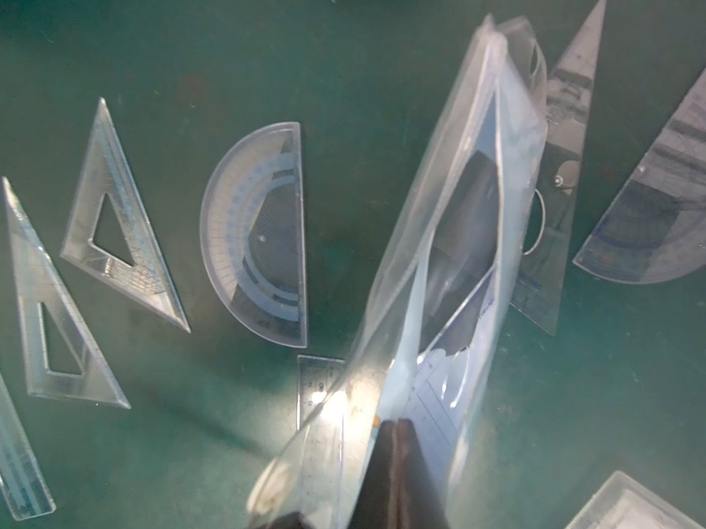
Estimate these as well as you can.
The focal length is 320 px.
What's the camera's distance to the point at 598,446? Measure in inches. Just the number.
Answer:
5.4
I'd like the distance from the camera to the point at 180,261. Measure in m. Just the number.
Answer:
0.186
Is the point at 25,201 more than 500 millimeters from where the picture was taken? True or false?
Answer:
false
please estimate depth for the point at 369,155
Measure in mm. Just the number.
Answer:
151
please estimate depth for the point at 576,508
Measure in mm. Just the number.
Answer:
144
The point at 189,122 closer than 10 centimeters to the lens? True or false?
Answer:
false
